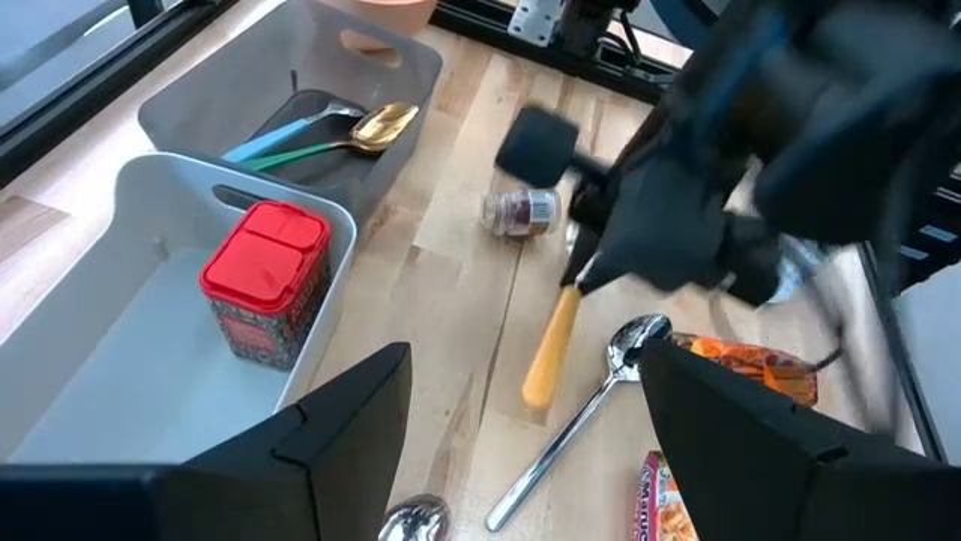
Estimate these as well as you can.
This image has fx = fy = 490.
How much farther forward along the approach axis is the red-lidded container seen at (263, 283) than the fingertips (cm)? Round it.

13 cm

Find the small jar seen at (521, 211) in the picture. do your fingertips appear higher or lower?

lower

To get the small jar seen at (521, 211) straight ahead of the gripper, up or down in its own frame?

down

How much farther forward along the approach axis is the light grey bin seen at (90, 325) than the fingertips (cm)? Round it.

15 cm

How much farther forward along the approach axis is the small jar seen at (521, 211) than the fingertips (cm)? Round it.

29 cm

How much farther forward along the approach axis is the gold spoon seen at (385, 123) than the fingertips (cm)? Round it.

35 cm

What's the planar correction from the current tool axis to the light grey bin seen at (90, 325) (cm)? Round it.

24 cm left, then 7 cm down

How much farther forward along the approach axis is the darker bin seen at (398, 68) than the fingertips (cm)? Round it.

37 cm

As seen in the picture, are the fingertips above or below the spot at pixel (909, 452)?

above

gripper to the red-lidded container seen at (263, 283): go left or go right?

left

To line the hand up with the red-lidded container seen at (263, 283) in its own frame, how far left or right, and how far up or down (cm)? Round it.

12 cm left, then 3 cm down

